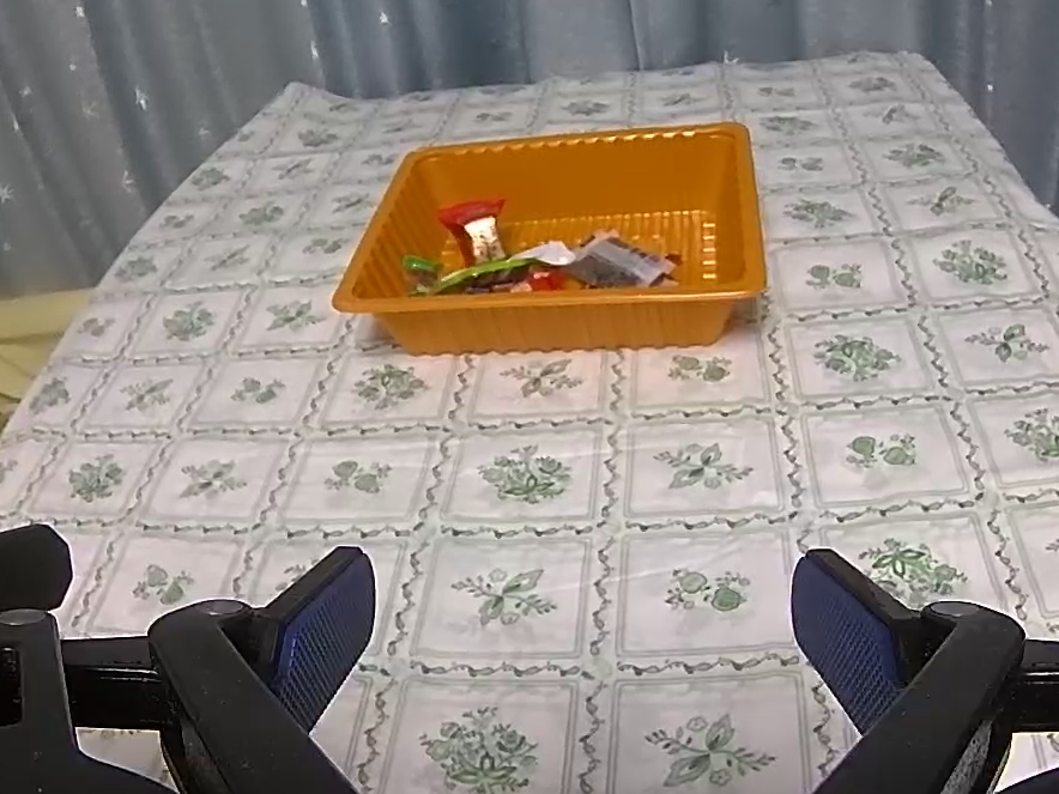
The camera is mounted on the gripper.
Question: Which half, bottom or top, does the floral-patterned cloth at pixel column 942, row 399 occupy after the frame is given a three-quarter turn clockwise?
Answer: Top

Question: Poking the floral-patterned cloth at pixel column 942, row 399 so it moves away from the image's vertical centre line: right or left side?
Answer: Left

